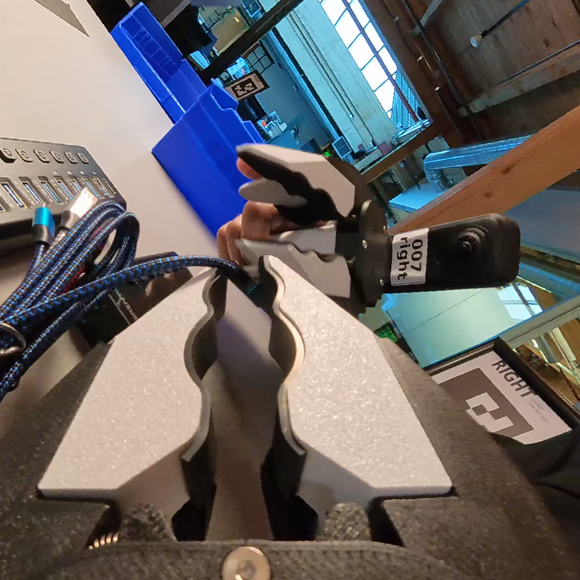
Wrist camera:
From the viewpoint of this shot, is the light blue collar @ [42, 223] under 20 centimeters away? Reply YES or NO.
YES
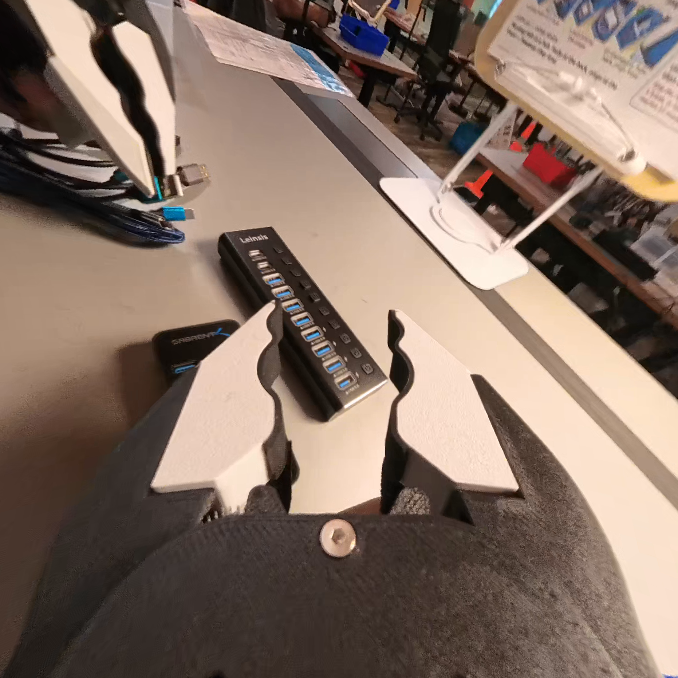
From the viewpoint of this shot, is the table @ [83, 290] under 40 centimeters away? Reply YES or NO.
YES
